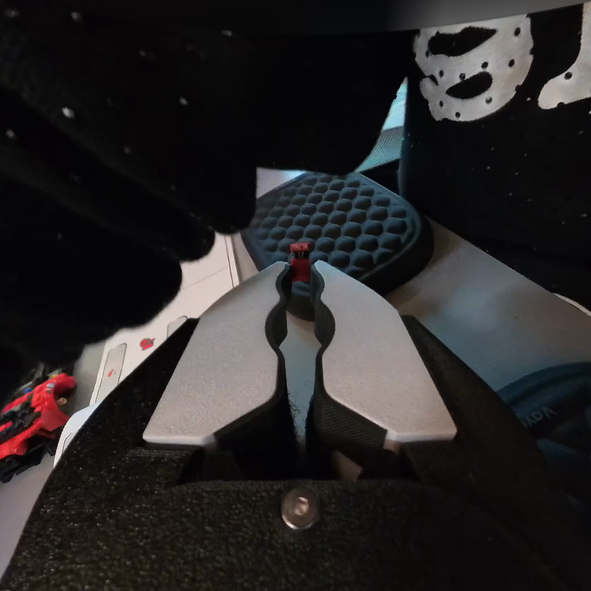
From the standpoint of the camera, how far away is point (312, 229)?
0.252 metres

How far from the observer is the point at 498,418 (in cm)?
6.6

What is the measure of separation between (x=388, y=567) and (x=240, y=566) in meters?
0.020

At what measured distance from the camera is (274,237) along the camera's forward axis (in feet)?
0.868

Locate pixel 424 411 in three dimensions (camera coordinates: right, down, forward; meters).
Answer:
(0.028, 0.025, 0.068)

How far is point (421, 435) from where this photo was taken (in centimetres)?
6.4

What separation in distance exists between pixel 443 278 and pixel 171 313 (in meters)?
0.215

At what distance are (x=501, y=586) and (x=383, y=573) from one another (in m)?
0.015

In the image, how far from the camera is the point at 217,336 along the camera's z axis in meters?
0.090

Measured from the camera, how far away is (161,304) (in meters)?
0.089

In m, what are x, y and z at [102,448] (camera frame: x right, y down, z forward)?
(-0.038, 0.030, 0.064)

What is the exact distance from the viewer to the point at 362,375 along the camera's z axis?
0.077m

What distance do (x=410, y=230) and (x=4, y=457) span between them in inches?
11.74

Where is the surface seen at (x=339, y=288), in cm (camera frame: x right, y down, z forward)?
(1.5, -0.3, 10.7)

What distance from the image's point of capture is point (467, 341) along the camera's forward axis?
0.560 feet

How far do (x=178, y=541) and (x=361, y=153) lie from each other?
0.232 metres

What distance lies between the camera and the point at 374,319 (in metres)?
0.094
